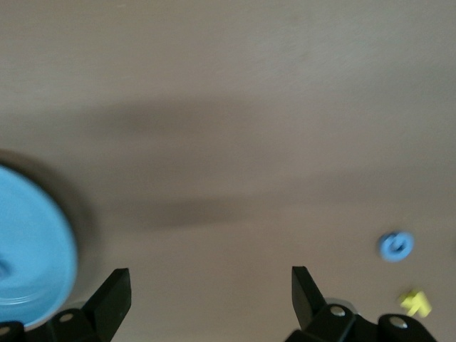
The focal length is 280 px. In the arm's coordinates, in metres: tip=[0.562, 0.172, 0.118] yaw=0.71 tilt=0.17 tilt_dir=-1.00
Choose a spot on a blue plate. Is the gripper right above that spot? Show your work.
Blue plate: at (28, 246)
Spot straight below the gripper: (220, 197)
Error right in the image ~ -0.204 m
Error up in the image ~ -0.052 m
Image right, in the arm's axes = (cos(yaw), sin(yaw)) = (cos(0.71), sin(0.71)) = (0.758, 0.652)
Image up, in the arm's axes = (-sin(yaw), cos(yaw)) = (-0.652, 0.758)
Move = error right * image right + error up * image up = -0.204 * (0.758, 0.652) + (-0.052) * (-0.652, 0.758) = (-0.121, -0.172) m
Target = tip + move = (0.562, 0.172) + (-0.121, -0.172) = (0.441, 0.000) m
Length of the move = sqrt((-0.121)**2 + (-0.172)**2) = 0.210 m
Lined up (within 0.02 m)? 0.210 >= 0.02, so no
